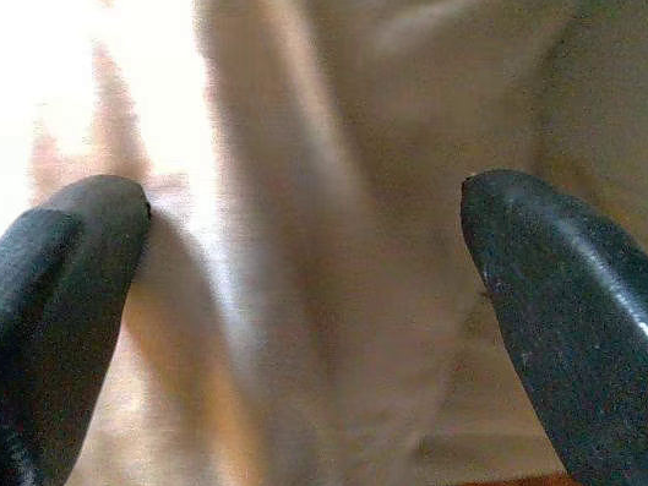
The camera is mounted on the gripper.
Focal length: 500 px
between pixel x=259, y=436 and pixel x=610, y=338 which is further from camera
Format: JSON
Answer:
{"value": "pixel x=259, y=436"}
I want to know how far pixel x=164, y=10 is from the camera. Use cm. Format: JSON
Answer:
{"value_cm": 9.2}
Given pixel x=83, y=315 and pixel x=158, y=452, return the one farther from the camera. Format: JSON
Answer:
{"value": "pixel x=158, y=452"}
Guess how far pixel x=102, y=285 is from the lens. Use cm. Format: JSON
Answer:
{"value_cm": 7.6}
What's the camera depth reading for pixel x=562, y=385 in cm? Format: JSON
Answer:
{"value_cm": 7.2}
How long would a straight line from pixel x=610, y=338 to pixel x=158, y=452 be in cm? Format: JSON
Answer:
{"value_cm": 8.3}
